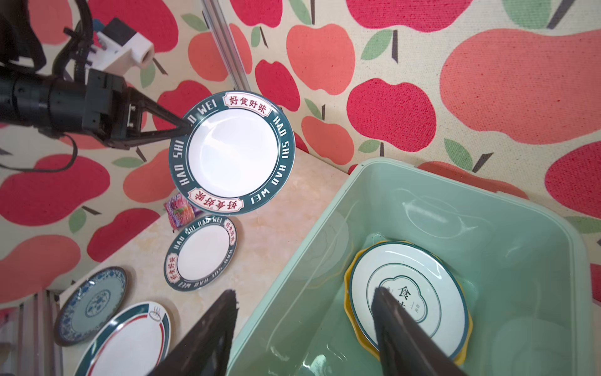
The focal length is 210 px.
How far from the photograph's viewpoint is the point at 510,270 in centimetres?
28.2

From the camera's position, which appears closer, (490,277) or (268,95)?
(490,277)

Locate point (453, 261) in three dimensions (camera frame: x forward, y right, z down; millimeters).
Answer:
(371, 263, 135)

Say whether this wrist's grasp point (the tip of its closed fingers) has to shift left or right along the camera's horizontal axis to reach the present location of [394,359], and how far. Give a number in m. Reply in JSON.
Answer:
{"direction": "right", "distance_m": 0.030}

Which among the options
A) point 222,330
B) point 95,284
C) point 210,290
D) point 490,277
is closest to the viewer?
point 222,330

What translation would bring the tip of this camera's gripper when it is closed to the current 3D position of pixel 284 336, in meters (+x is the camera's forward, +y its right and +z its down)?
(0.182, -0.025, 0.142)

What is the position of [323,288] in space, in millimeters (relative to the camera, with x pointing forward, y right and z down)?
(341, 31, 165)

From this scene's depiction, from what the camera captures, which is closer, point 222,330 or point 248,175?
point 222,330

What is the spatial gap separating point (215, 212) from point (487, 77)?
40.8 cm

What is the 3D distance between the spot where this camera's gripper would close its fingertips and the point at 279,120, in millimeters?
272

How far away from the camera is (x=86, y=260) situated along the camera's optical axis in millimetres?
590

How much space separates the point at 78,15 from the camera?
0.42 meters

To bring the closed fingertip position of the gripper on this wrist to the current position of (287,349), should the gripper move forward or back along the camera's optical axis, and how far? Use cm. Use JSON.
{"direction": "forward", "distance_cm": 20.1}

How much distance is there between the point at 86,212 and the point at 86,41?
1.617 feet

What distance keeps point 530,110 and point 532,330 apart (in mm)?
247

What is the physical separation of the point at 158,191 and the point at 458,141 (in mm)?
788

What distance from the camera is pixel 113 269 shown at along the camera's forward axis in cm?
52.2

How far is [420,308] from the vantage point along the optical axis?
34.9cm

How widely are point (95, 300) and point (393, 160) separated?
712 millimetres

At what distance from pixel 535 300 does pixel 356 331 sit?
226 mm

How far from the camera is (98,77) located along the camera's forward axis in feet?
0.76

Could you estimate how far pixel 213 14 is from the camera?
571 mm

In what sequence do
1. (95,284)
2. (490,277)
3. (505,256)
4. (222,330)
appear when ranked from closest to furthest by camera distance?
(222,330) → (505,256) → (490,277) → (95,284)

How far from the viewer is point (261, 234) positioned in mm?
522

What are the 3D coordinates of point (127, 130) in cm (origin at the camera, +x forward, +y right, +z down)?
(26.4, -22.2, -5.7)

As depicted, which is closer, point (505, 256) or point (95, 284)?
point (505, 256)

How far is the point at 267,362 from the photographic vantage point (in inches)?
10.12
